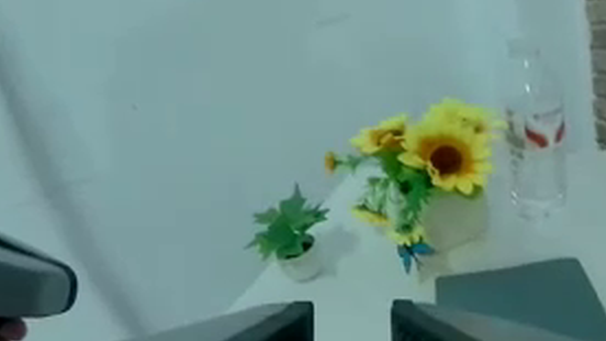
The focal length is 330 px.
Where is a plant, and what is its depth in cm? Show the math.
Position in the image: (286, 227)
Opposite edges: (259, 255), (313, 201)
Span in the image = √((313 - 259)² + (255 - 201)²) = 76 px
True span ≈ 9.5 cm
Depth = focal length × true span / span in the image = 330 × 9.5 / 76 = 41.2 cm
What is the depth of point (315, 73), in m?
0.72
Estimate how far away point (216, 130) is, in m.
0.70
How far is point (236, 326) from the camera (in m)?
0.08
